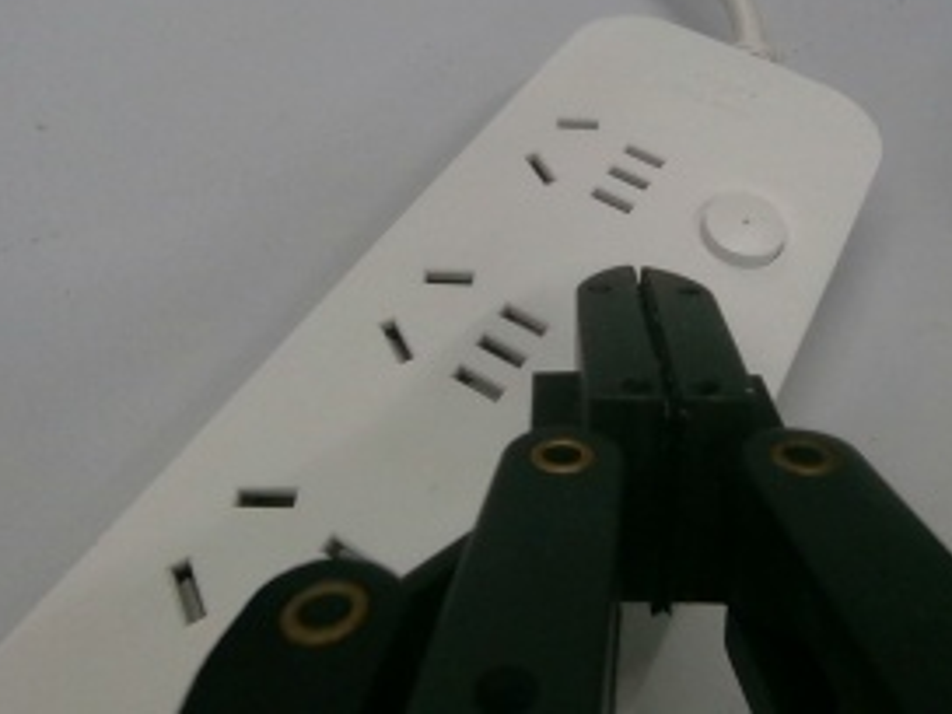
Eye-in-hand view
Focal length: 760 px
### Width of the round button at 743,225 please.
Approximately 1.5 cm

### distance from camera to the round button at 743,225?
Approximately 12.7 cm

